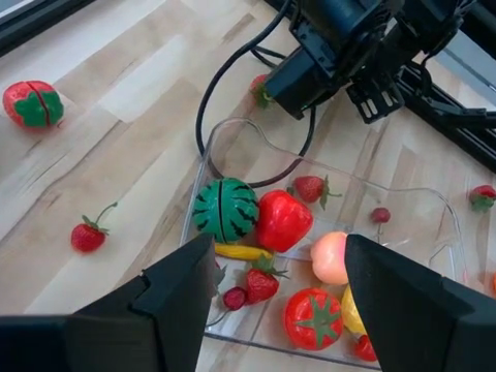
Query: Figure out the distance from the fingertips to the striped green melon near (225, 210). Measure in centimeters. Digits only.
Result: 18.2
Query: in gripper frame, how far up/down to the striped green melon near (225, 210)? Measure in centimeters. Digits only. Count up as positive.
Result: -6.0
